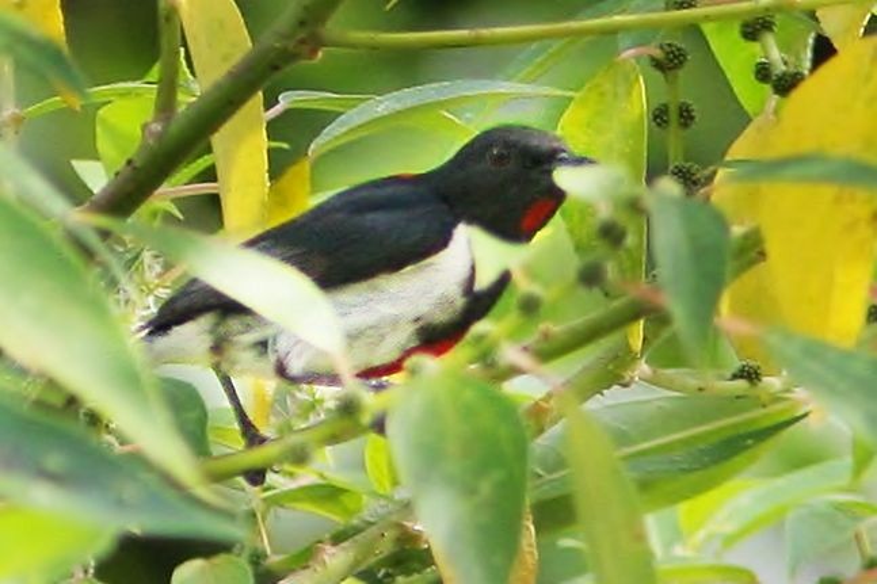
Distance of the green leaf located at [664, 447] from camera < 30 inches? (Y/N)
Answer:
Y
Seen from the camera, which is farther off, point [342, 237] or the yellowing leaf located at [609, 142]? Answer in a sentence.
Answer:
Point [342, 237] sits farther back.
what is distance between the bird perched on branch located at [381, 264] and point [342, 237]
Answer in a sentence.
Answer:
It's about 0.4 inches.
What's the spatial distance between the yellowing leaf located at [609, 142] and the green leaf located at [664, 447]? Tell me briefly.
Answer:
Around 1.9 inches.
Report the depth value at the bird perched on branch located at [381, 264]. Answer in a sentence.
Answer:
The depth is 24.8 inches.
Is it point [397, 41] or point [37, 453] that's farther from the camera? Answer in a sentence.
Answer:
Point [397, 41] sits farther back.
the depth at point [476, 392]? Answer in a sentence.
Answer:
I'd say 13.9 inches.
